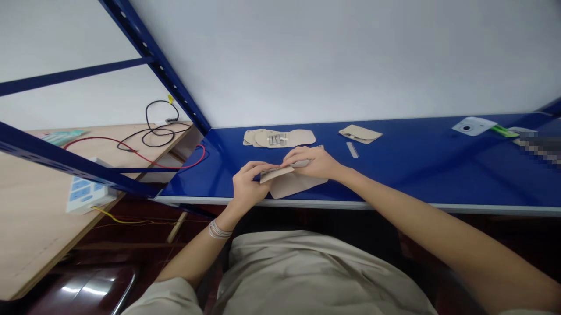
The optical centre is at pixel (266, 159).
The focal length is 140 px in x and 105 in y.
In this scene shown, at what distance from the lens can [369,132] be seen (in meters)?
0.427

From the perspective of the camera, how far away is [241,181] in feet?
0.836

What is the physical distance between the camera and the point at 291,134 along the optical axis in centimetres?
47.9

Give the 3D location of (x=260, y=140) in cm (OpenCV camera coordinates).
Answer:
(-2.0, -8.3, 45.2)

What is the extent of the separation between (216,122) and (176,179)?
32.1cm

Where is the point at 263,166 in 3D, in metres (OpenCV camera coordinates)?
(-0.007, 0.019, 0.280)

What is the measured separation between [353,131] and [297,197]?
34.0 cm

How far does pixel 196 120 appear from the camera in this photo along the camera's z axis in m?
0.535

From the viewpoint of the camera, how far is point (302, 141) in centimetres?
44.2

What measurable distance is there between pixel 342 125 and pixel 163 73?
58.6 cm

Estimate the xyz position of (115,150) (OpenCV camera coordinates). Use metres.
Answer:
(-0.498, -0.037, 0.456)

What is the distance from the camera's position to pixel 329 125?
1.594 ft

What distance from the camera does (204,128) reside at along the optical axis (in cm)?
56.4

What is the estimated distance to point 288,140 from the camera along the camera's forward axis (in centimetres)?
45.2

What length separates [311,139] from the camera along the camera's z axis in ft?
1.466

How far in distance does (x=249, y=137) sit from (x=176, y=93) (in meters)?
0.300
